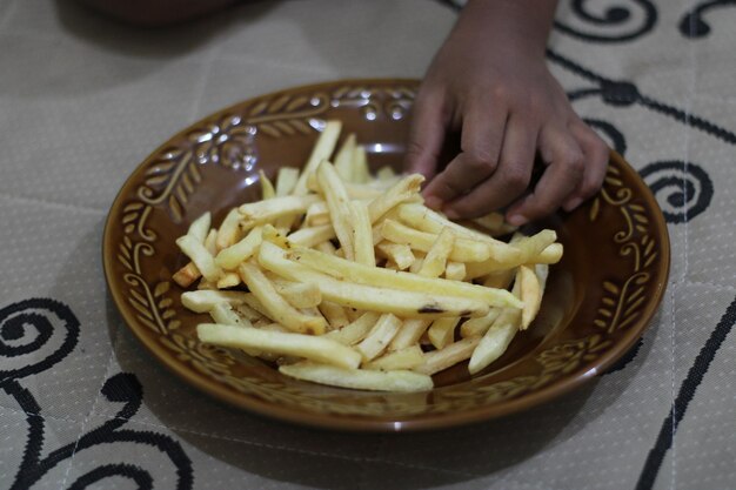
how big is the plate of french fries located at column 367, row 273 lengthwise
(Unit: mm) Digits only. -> 217
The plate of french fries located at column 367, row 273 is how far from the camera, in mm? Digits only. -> 465
